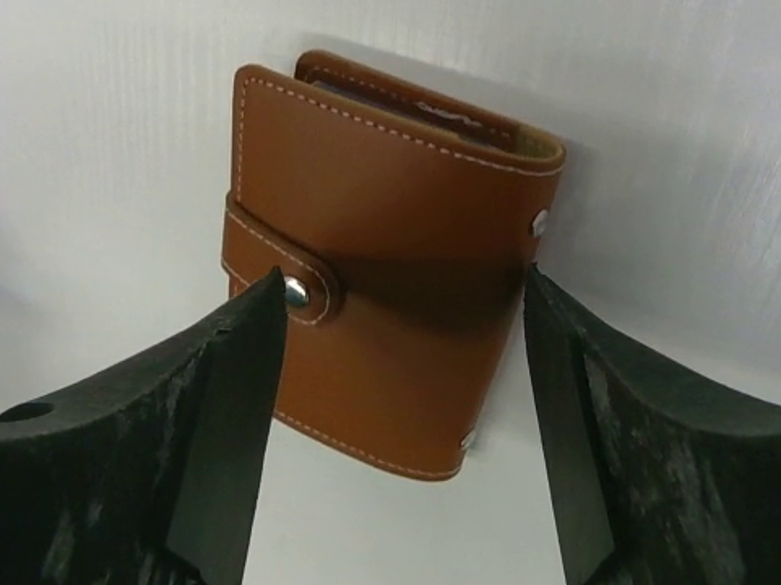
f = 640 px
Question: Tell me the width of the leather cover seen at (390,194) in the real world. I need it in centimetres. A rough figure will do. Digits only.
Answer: 8

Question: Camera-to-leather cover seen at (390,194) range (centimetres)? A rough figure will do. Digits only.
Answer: 14

